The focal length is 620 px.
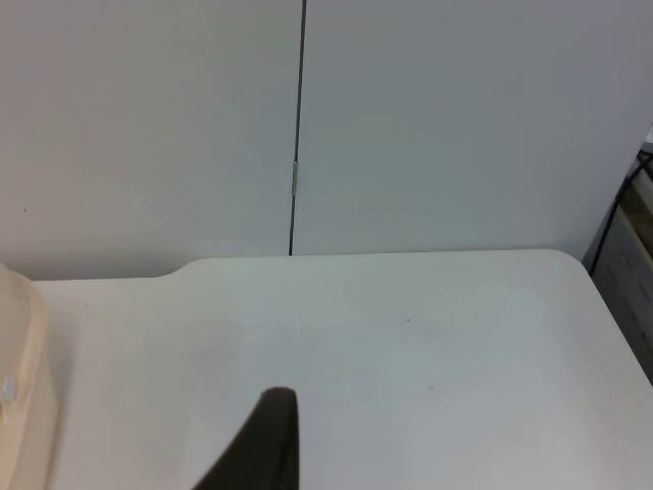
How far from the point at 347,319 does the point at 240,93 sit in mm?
270

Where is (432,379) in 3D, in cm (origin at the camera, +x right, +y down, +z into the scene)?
(11.1, 12.1, 65.0)

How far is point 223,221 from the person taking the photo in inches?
28.22

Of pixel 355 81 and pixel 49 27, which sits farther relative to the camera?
pixel 355 81

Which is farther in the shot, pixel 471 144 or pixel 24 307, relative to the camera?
pixel 471 144

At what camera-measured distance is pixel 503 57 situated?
0.608m

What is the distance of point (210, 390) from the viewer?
0.618 metres

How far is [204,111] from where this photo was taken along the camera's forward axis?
612mm

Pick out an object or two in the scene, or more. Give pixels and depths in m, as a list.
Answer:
- grey partition wall (307,123): 0.633 m

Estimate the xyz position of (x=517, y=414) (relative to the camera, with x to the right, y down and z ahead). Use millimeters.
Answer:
(192, 152, 626)

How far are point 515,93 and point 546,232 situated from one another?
8.85 inches

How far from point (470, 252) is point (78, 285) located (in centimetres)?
47.7

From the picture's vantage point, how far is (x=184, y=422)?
59.0 centimetres

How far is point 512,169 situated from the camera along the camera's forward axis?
714mm

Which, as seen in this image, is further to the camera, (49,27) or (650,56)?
(650,56)

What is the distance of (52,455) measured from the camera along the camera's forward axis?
556 millimetres

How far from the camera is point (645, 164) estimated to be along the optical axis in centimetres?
89.4

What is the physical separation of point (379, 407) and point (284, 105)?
0.314 meters
